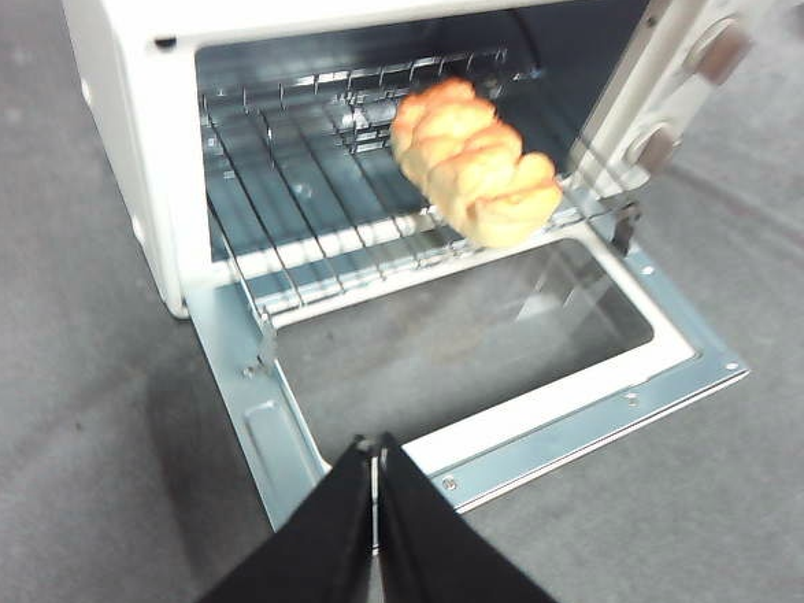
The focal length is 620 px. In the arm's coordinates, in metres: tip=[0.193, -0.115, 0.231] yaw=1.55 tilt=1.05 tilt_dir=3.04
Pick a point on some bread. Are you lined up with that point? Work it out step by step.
Bread: at (475, 166)
Where the gripper would land if it went straight down: below the picture
Error right in the picture ~ 0.065 m
Error up in the picture ~ 0.211 m
Picture right, in the arm's axes = (cos(yaw), sin(yaw)) = (cos(1.55), sin(1.55)) = (0.021, 1.000)
Picture up, in the arm's axes = (-sin(yaw), cos(yaw)) = (-1.000, 0.021)
Move = error right * picture right + error up * picture up = 0.065 * (0.021, 1.000) + 0.211 * (-1.000, 0.021) = (-0.210, 0.069) m
New position = tip + move = (0.193, -0.115) + (-0.210, 0.069) = (-0.017, -0.046) m
Length of the move = sqrt((-0.210)**2 + 0.069**2) = 0.221 m
Lined up (within 0.02 m)? 0.221 >= 0.02, so no
